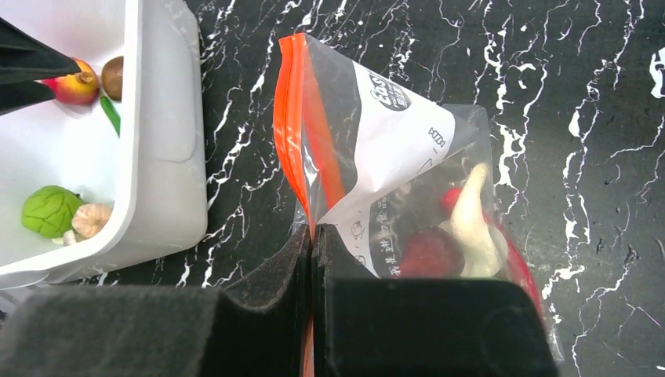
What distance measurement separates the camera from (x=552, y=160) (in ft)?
1.03

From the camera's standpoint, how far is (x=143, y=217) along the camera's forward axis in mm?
310

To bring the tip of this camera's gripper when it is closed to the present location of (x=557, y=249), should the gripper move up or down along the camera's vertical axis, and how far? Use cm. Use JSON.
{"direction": "down", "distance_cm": 3.3}

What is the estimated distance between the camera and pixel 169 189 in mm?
351

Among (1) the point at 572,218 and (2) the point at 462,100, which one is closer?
(1) the point at 572,218

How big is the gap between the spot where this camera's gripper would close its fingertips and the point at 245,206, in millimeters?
280

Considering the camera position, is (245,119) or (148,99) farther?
(245,119)

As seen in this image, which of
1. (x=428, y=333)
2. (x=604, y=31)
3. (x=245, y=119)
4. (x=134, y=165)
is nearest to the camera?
(x=428, y=333)

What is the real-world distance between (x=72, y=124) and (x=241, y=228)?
0.38 meters

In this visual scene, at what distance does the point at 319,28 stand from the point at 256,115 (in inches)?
5.59

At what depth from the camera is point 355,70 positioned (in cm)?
15.0

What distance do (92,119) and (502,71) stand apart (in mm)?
601

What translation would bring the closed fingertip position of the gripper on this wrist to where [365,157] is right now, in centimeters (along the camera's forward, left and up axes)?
(-1.4, -2.1, 3.1)

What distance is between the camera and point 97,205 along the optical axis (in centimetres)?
44.7

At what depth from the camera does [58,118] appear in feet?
1.78

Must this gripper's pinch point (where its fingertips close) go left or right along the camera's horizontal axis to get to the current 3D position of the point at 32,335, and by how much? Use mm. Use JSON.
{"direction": "left", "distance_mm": 19}

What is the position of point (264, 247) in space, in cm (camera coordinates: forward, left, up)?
(38.8, 7.8, -6.3)

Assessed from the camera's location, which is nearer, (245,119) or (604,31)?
(604,31)

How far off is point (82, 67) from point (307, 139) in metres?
0.58

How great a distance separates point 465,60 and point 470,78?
0.02m

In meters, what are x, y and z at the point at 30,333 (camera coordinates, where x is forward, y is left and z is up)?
(0.030, 0.027, -0.013)

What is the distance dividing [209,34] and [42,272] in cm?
38.6

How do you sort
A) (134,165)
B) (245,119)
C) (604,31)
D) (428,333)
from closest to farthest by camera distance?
(428,333) → (134,165) → (604,31) → (245,119)

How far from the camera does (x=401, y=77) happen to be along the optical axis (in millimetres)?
390

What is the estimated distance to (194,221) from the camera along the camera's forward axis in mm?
384

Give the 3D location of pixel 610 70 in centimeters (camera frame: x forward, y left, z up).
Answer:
(31.9, -26.4, 11.6)

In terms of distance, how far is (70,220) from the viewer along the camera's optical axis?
45.2cm
